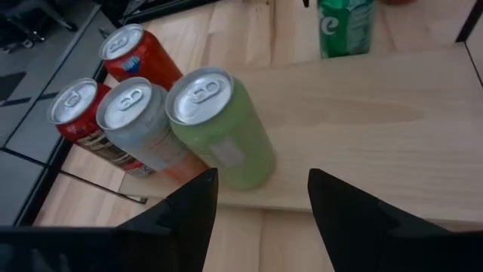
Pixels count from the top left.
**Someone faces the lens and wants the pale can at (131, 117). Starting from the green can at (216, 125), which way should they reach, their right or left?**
Right.

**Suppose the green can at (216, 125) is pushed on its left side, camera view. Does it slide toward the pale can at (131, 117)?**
No.

